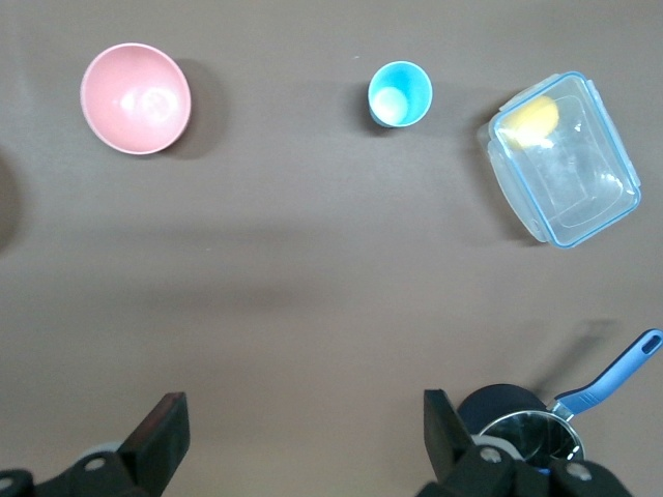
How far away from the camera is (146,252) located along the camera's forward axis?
0.594 meters

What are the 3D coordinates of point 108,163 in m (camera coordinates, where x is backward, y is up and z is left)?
(-0.575, 0.126, 0.327)

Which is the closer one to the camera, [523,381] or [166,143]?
[166,143]

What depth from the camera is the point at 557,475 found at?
95 mm

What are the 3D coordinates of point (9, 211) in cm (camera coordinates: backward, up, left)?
(-58.0, 5.6, 47.4)

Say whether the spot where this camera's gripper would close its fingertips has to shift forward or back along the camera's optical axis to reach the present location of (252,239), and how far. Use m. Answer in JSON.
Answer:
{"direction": "forward", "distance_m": 0.432}

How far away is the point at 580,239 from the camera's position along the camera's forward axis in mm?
538

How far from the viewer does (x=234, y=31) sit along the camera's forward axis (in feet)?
1.817

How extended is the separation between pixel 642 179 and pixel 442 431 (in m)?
0.663

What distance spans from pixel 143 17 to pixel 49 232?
338 millimetres

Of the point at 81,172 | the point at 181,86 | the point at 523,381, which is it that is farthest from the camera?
the point at 523,381

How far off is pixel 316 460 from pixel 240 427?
0.134 m

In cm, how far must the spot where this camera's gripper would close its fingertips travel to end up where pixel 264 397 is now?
50.5

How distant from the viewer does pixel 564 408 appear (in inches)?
22.54

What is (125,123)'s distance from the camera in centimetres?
54.8

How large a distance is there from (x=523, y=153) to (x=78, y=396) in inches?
29.45

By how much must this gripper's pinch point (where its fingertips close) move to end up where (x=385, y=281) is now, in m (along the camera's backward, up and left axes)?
(-0.446, 0.013, -0.089)

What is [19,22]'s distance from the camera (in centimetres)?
54.6

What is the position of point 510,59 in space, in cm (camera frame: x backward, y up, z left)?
(-56.9, 27.3, -25.2)

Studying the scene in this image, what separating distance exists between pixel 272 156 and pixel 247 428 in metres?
0.425

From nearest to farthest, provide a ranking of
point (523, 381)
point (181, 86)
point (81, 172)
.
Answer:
point (181, 86), point (81, 172), point (523, 381)

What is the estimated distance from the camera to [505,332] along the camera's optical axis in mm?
626

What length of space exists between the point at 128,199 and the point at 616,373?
0.732 m

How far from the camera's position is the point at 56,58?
0.554 metres

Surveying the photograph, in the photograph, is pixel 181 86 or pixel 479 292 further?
pixel 479 292

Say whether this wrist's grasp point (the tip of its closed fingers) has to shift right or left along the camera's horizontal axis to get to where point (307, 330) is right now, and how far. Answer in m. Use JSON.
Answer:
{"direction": "left", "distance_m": 0.031}
